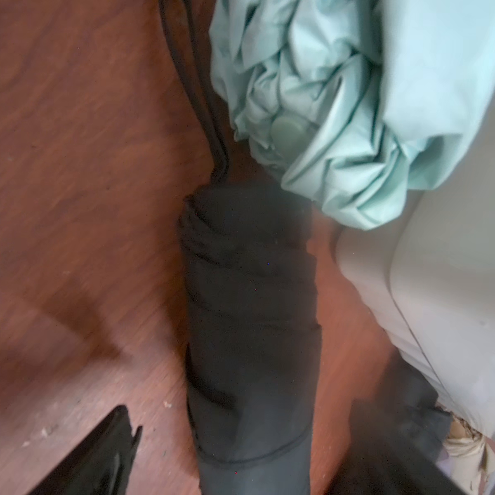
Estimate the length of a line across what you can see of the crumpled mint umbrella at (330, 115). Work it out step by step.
True size ≈ 7.8 cm
Edge pixels: (229, 115), (484, 115)
Size in the image = 484 - 229 = 255 px
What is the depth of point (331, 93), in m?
0.077
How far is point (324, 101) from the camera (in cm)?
7.8
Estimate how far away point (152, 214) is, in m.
0.110
